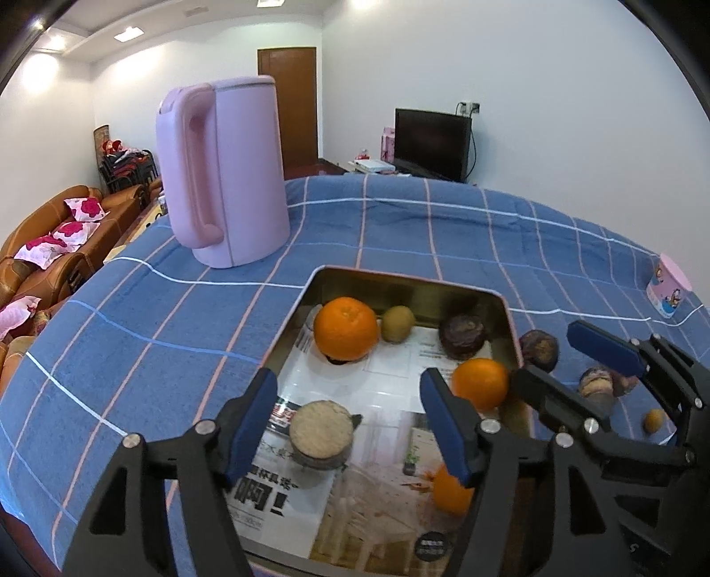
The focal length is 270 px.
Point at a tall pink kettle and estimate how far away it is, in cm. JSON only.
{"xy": [222, 173], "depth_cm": 22.9}
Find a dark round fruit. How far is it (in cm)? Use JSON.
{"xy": [462, 331], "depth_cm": 18.8}
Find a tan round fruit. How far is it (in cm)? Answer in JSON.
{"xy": [321, 428], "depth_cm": 12.6}
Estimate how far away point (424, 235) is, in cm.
33.8
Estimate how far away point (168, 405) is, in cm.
15.6
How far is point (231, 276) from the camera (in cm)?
28.3
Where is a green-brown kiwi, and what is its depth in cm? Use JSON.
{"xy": [398, 318], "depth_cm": 20.0}
